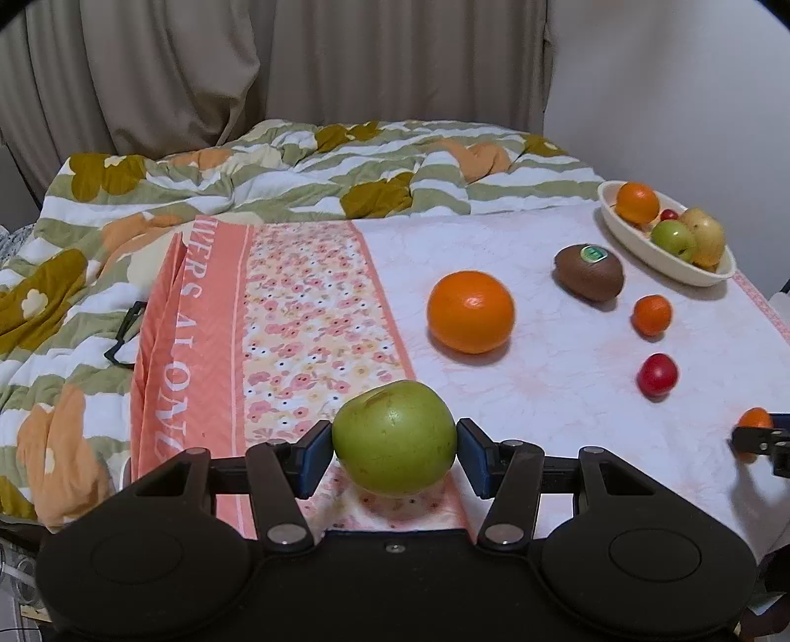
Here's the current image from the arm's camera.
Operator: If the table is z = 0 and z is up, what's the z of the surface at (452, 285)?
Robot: It's 3.9 cm up.
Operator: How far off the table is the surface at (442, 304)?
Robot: Its height is 3.3 cm.
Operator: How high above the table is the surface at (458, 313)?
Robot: It's 3.3 cm up.
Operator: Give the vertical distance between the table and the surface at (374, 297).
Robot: Its height is 0.0 cm.
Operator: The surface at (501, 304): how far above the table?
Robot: Its height is 3.4 cm.
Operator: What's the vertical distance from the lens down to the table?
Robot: It's 18.6 cm up.
